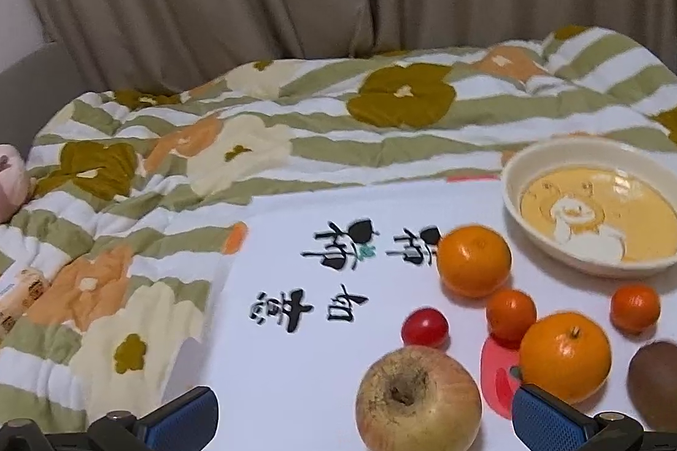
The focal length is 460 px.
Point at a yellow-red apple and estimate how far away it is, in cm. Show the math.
Pixel: (419, 407)
Endpoints: (363, 440), (473, 379)
Apparent size = √((473 - 363)² + (440 - 379)²) = 126 px
Physical size ≈ 7.0 cm
Distance from the camera = focal length · physical size / apparent size = 460 · 7.0 / 126 = 25.6 cm
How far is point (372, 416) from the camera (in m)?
0.242
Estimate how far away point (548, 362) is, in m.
0.261
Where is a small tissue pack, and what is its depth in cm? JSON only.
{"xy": [12, 299], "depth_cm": 66.5}
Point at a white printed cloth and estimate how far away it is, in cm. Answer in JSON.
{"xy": [297, 387], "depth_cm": 32.5}
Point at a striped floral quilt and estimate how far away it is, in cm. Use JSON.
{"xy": [309, 130], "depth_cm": 97.4}
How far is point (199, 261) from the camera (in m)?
0.765
